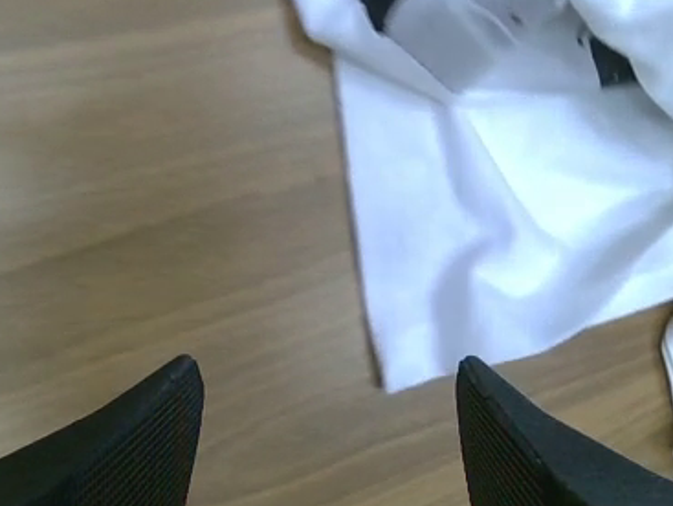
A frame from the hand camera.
* **lens-to-surface at column 475, row 169 distance:** 23.5cm
* **farthest of the surface at column 453, row 8 and the surface at column 248, row 219:** The surface at column 248, row 219
* **measured depth of the surface at column 217, row 255:** 21.7cm
* **Euclidean the surface at column 248, row 219–the surface at column 475, row 169:** 7.6cm
* **the surface at column 433, row 398 to the surface at column 307, row 327 dist:** 5.4cm
* **true distance the surface at column 217, row 255 to the surface at column 79, row 499:** 13.7cm
* **less depth (the surface at column 79, row 499 vs the surface at column 307, row 327):** The surface at column 79, row 499
* **the surface at column 433, row 398 observed depth:** 24.9cm
